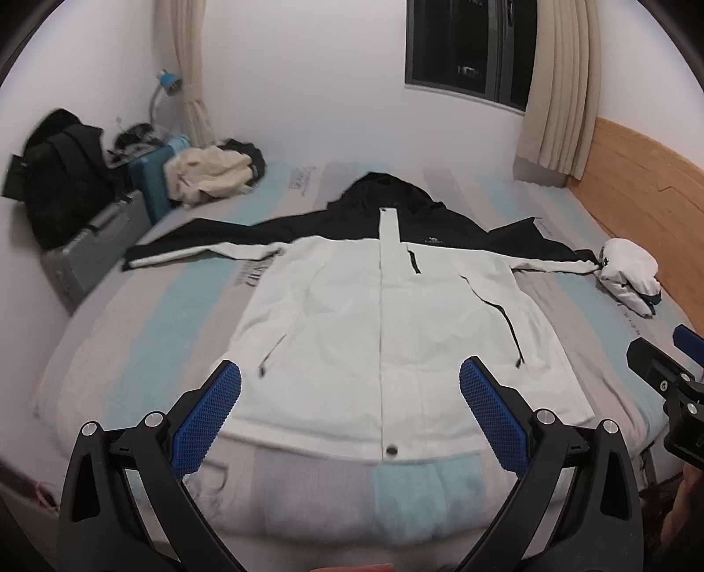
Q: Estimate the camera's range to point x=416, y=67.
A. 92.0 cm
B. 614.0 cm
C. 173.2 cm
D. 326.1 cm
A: A. 92.0 cm
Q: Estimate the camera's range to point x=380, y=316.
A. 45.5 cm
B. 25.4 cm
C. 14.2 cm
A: A. 45.5 cm
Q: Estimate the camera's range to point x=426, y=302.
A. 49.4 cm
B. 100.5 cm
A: A. 49.4 cm
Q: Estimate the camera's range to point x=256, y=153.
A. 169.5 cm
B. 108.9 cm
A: B. 108.9 cm
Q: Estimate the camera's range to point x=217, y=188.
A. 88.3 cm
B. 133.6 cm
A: A. 88.3 cm
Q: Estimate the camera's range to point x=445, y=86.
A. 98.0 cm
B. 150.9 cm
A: A. 98.0 cm
